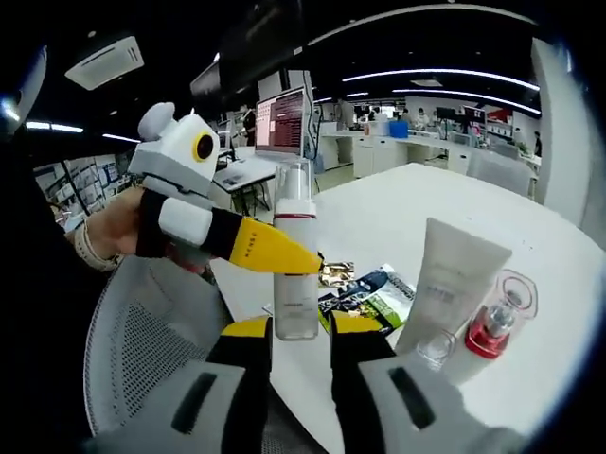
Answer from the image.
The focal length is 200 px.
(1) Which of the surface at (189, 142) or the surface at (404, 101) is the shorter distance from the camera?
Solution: The surface at (189, 142)
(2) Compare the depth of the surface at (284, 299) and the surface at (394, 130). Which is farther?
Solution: The surface at (394, 130)
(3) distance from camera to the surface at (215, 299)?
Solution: ~305 mm
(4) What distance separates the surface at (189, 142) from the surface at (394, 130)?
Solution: ~2899 mm
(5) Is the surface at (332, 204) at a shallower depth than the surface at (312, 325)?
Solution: No
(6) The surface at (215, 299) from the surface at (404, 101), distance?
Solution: ~6092 mm
